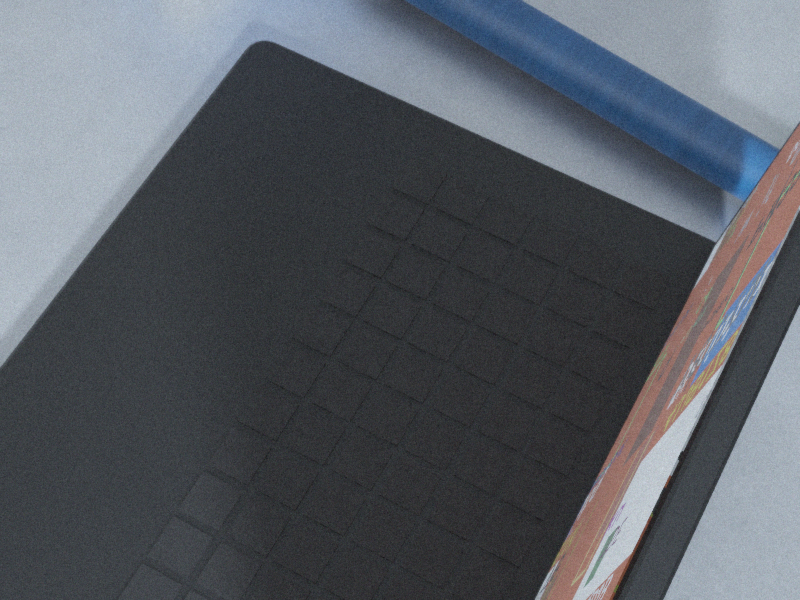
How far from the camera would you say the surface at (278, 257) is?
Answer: I'd say 0.538 meters.
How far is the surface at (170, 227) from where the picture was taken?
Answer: I'd say 0.543 meters.
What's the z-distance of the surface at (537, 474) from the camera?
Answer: About 0.496 meters from the camera.
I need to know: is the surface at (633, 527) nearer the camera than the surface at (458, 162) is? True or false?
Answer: true
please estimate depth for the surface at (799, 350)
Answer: Close to 0.538 meters.
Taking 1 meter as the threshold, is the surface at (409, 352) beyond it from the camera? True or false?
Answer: false
